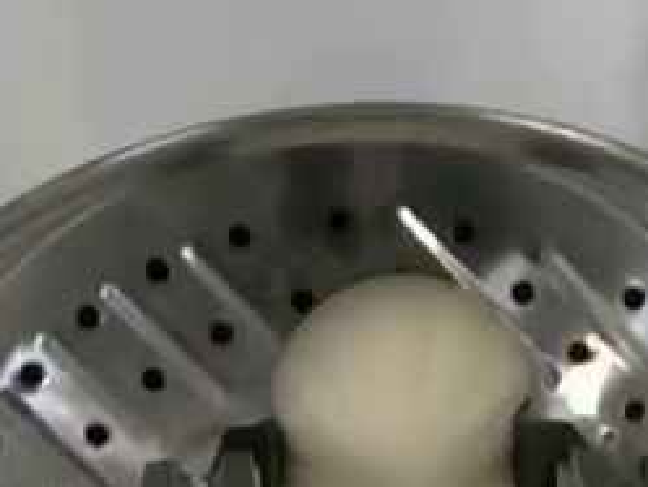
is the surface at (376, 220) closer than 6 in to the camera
no
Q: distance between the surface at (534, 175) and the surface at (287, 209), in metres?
0.069 m
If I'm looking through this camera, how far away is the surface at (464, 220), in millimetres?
241 mm
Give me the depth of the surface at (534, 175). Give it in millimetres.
236 mm
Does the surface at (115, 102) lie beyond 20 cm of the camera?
yes
